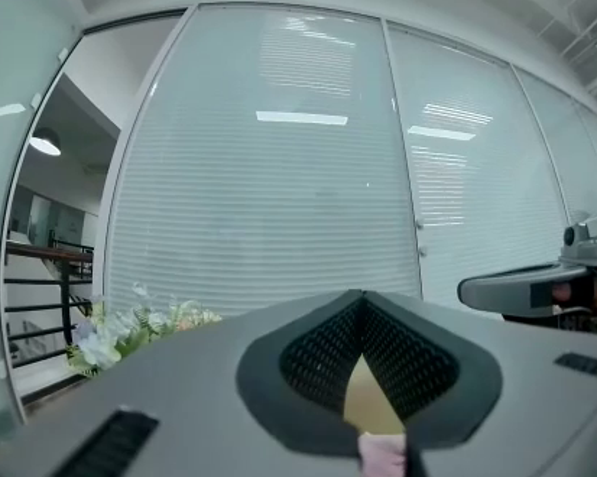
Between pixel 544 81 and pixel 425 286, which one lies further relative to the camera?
pixel 544 81

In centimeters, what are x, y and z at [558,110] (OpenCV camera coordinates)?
(198.8, -91.2, 71.9)

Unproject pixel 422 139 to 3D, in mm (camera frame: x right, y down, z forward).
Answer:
(492, -393, 717)

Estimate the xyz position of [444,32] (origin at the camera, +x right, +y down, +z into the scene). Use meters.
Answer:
(0.840, -1.272, 0.760)

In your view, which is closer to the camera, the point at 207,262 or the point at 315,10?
the point at 207,262

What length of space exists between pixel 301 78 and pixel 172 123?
21.37 inches

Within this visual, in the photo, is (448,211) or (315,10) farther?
(315,10)

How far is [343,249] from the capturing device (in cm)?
70.0

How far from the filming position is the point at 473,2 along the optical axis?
820 millimetres

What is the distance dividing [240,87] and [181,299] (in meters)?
0.796

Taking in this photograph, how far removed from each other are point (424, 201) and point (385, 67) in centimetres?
67.6

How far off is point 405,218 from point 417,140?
1.108 ft

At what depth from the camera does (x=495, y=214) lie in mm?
684

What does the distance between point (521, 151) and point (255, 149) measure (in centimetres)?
133.3

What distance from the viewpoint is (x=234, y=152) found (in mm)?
740

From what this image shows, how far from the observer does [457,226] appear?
0.685 metres

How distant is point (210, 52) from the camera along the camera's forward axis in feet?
2.565

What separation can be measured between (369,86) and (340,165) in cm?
41.7

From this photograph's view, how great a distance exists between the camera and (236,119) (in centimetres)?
75.0

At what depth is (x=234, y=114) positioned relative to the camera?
0.752 meters

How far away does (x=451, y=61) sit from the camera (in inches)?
29.80
